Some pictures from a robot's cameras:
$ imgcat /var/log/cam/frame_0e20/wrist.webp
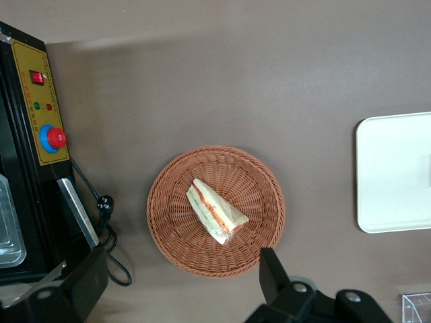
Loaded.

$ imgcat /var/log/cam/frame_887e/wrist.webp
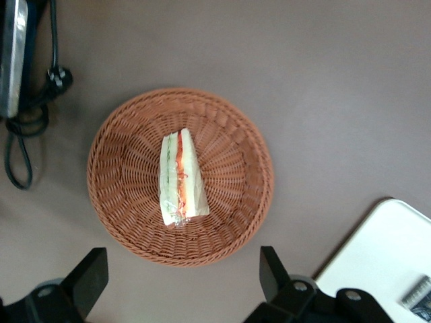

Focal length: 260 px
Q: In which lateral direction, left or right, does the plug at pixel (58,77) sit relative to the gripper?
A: left
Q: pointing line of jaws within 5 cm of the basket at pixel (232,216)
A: No.
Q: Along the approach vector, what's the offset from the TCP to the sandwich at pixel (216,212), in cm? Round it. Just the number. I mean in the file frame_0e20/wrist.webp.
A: 33
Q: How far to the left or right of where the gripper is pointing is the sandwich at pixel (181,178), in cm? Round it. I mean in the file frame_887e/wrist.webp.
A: left by 4
